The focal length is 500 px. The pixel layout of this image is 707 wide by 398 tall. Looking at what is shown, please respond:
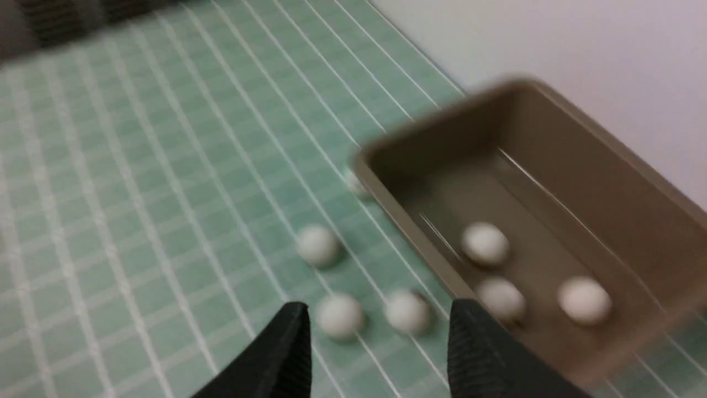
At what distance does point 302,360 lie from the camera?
0.105 meters

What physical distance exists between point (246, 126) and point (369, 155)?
173 millimetres

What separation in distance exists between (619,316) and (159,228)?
44.2 centimetres

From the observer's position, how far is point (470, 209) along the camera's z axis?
0.519 metres

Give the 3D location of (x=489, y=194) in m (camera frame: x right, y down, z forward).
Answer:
(0.133, -0.015, 0.531)

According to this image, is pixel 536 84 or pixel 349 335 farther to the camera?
pixel 536 84

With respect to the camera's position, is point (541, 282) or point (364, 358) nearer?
point (364, 358)

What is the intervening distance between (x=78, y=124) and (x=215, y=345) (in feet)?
1.006

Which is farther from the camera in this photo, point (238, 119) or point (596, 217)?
point (238, 119)

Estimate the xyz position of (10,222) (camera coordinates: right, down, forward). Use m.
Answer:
(-0.341, 0.014, 0.484)

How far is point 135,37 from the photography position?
0.637 m

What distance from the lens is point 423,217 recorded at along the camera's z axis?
1.674ft

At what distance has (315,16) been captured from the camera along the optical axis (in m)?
0.675

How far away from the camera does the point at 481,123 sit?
524 millimetres

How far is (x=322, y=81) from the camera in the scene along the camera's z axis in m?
0.611

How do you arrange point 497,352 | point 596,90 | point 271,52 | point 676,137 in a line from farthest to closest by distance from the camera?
point 271,52 → point 596,90 → point 676,137 → point 497,352

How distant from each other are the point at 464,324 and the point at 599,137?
1.370 feet

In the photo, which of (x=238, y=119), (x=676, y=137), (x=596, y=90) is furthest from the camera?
(x=238, y=119)

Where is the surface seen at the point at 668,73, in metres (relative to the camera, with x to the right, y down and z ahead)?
(0.240, -0.107, 0.398)

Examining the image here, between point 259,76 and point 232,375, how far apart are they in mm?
569

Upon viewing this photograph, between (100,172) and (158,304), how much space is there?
169 mm

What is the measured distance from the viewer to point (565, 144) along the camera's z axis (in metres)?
0.493

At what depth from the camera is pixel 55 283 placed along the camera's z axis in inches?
17.85
